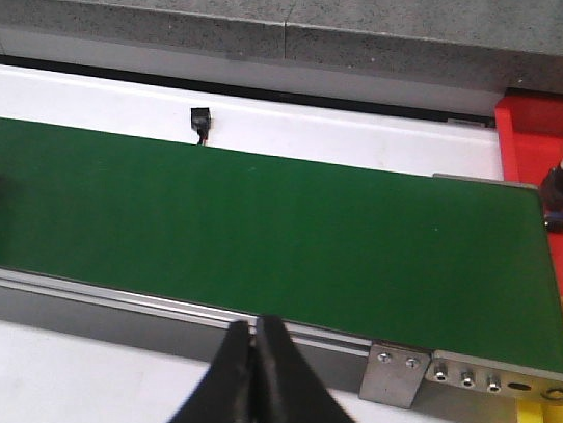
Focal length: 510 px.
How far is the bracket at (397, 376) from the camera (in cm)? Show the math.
Actual size ≈ 3.2 cm
Opposite edges: (365, 368), (420, 382)
Size in pixels = √((420 − 365)² + (382 − 368)²) = 57 px
Distance from the camera = focal length × actual size / size in pixels = 510 × 3.2 / 57 = 28.6 cm
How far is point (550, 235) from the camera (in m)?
0.435
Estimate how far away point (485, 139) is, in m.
0.524
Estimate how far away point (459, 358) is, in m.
0.283
